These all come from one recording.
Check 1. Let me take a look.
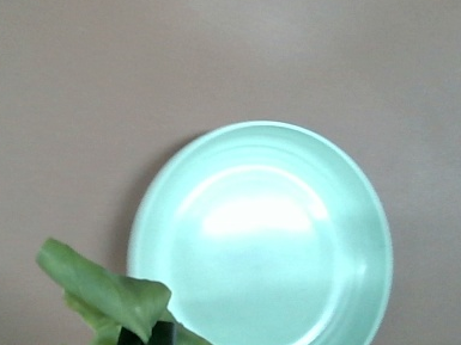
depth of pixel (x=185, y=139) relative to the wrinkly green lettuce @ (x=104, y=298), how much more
Something like 188 mm.

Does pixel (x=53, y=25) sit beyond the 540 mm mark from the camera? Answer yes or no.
no

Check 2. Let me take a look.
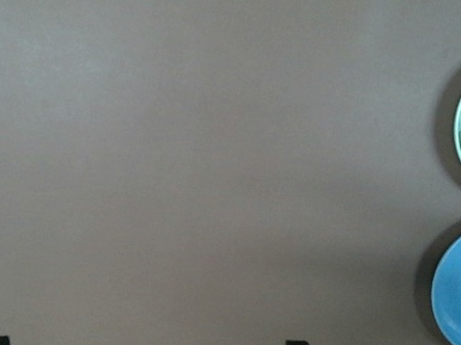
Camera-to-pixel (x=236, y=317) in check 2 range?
624 mm or so.

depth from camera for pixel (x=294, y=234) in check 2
Close to 617 mm.

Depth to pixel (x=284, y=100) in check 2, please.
Its depth is about 596 mm.

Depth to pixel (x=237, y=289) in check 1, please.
Pixel (x=237, y=289) in check 1 sits about 330 mm away.

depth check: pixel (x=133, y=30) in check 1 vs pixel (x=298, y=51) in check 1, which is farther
Pixel (x=298, y=51) in check 1 is further away.

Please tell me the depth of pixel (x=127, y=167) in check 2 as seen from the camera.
It's about 590 mm away.

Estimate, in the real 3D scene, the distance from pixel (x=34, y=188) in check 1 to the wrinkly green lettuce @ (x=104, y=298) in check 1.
They're about 172 mm apart.

